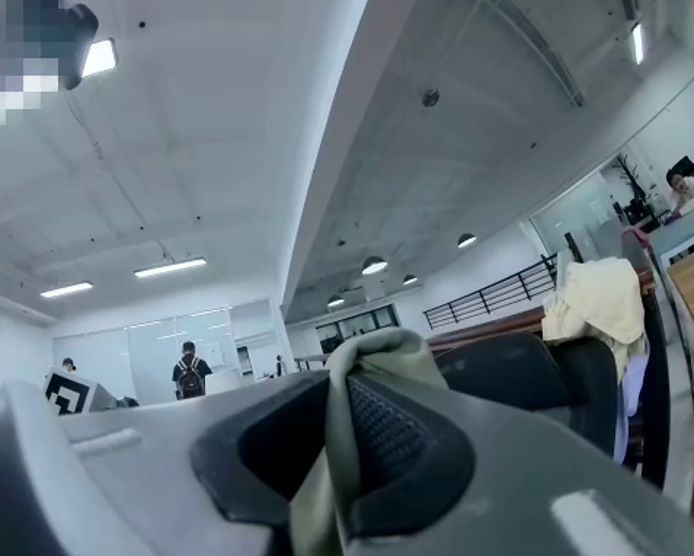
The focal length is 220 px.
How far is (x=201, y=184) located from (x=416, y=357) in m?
3.629

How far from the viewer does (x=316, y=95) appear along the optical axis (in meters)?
1.050

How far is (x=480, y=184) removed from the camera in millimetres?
4442

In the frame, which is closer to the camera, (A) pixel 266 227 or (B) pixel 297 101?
(B) pixel 297 101

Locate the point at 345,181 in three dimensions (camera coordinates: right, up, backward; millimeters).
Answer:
(-18, 1586, -3376)

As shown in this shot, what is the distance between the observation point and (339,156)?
1.246 meters

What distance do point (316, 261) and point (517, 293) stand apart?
5273 mm

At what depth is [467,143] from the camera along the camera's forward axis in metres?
3.137

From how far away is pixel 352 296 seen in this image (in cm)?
663.5

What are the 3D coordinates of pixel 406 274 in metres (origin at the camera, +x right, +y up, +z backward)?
(1.910, 0.105, -6.887)

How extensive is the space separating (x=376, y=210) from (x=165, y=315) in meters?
4.737

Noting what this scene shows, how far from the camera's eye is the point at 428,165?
11.482ft

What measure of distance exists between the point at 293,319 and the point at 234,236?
3237mm

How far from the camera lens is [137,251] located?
3116 mm

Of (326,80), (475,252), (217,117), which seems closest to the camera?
(326,80)

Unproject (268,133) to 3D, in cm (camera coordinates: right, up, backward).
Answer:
(-99.4, 183.2, -233.8)

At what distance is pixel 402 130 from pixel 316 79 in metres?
2.159

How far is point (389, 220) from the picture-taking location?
15.798 feet

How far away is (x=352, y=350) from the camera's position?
0.110 metres

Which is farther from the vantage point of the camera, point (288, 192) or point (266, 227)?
point (266, 227)

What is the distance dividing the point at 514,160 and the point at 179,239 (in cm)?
705.8

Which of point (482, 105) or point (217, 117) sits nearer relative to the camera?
point (217, 117)

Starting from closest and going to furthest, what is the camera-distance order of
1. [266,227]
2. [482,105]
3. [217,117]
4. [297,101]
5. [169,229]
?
[297,101] → [217,117] → [482,105] → [169,229] → [266,227]
